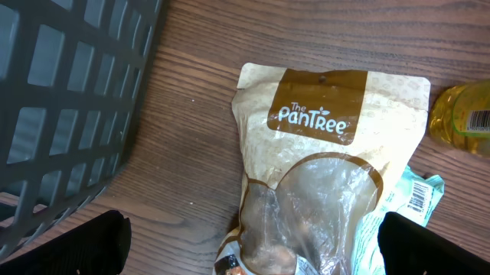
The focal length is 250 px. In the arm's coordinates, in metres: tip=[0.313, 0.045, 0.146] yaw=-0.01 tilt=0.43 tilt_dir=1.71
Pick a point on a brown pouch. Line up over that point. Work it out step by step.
Brown pouch: at (329, 153)
Going straight down, the gripper lands at: (253, 175)
Offset right in the picture ≈ 0.060 m
Offset up in the picture ≈ 0.020 m
Picture right, in the arm's axes = (cos(yaw), sin(yaw)) = (cos(-0.01), sin(-0.01)) = (1.000, -0.010)
Picture up, in the arm's axes = (-sin(yaw), cos(yaw)) = (0.010, 1.000)
Move = offset right × picture right + offset up × picture up = 0.060 × (1.000, -0.010) + 0.020 × (0.010, 1.000) = (0.060, 0.019) m
Goal = tip + move = (0.313, 0.045) + (0.060, 0.019) = (0.373, 0.064) m
Length of the move = √(0.060² + 0.019²) = 0.063 m
Lined up before moving (within 0.02 m)? 0.063 ≥ 0.02, so no
